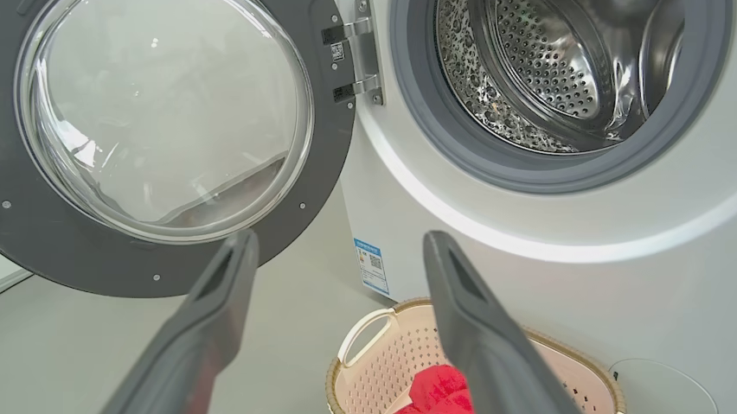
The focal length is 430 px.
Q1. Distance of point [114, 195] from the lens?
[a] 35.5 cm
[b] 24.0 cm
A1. [a] 35.5 cm

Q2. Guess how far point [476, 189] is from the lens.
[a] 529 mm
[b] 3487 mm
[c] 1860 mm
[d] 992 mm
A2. [a] 529 mm

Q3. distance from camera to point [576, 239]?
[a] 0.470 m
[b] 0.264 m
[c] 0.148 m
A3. [a] 0.470 m

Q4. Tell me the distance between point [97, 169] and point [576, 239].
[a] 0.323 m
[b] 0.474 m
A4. [b] 0.474 m

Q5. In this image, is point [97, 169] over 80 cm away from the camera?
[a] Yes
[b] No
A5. [b] No

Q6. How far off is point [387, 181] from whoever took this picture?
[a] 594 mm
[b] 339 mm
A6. [a] 594 mm

